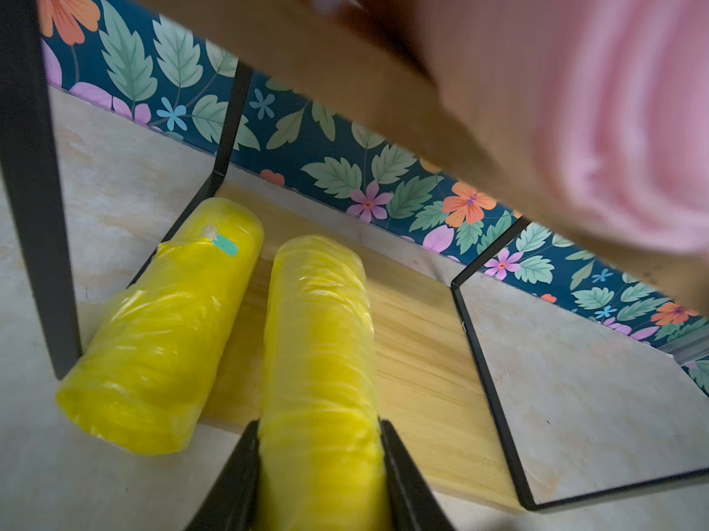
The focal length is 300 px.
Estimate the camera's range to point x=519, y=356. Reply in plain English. Point x=519, y=356 lies at roughly 36.5 centimeters from the camera.
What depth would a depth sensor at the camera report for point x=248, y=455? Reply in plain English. The z-distance from the camera to point x=248, y=455 is 7.5 centimeters.
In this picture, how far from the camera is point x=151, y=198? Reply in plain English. As far as I can tell, point x=151, y=198 is 23.3 centimeters from the camera.
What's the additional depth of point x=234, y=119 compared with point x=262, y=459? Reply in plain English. The camera's distance to point x=234, y=119 is greater than its distance to point x=262, y=459 by 16.8 centimeters.
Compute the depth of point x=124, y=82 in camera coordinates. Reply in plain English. From the lens, point x=124, y=82 is about 29.1 centimeters away.
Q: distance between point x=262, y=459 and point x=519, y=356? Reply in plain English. The real-world distance between point x=262, y=459 and point x=519, y=356 is approximately 36.3 centimeters.
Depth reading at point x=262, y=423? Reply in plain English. Point x=262, y=423 is at a depth of 8.4 centimeters.
